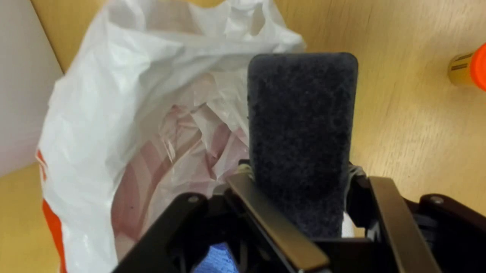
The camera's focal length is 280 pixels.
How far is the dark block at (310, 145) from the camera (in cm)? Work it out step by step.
Real span ≈ 4.9 cm
Edges: (249, 146), (350, 145)
Apparent span = √((350 - 249)² + (146 - 145)²) = 101 px
Distance = focal length · real span / apparent span = 280 · 4.9 / 101 = 13.6 cm
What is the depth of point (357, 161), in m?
0.329
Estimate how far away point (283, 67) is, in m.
0.125
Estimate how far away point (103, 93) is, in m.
0.167
